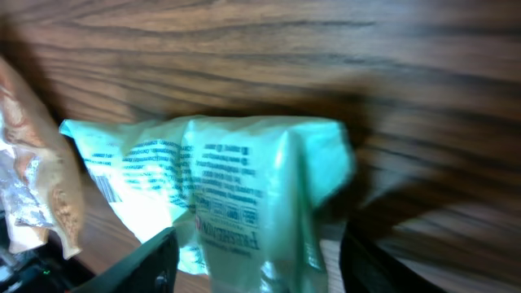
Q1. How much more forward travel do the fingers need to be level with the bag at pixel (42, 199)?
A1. Approximately 6.4 centimetres.

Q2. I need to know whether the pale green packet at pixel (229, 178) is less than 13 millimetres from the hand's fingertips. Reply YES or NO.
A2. NO

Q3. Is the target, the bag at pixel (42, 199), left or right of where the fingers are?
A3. Left, judging by the image.

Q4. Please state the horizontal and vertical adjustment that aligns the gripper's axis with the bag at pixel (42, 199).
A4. Move 13.8 centimetres to the left and 3.0 centimetres down.

